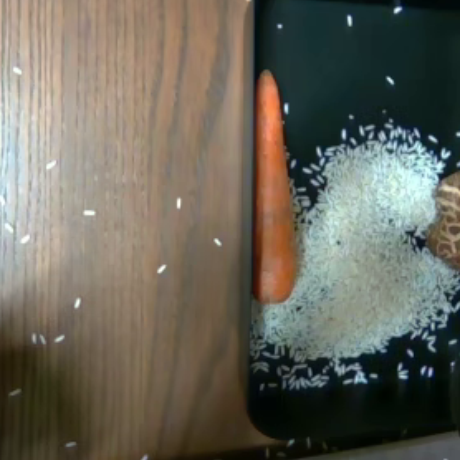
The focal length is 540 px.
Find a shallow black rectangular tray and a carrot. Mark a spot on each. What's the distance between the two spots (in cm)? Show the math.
Shallow black rectangular tray: at (455, 45), depth ~ 35.1 cm
Carrot: at (275, 244), depth ~ 30.9 cm
Gap across the image ~ 17.7 cm
Depth gap = 35.1 - 30.9 = 4.2 cm
Straight-line distance = sqrt(gap across the image**2 + depth gap**2) = sqrt(17.7**2 + 4.2**2) = 18.2 cm
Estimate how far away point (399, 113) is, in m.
0.346
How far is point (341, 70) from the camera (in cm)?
33.5
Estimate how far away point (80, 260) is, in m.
0.315
